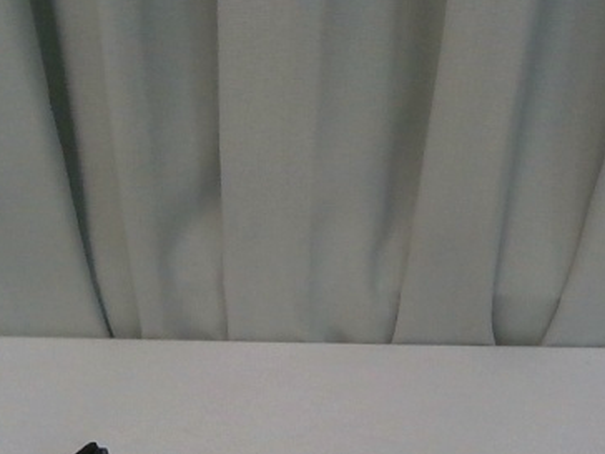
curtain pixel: [265, 110]
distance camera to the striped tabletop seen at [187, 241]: No striped tabletop in this image.
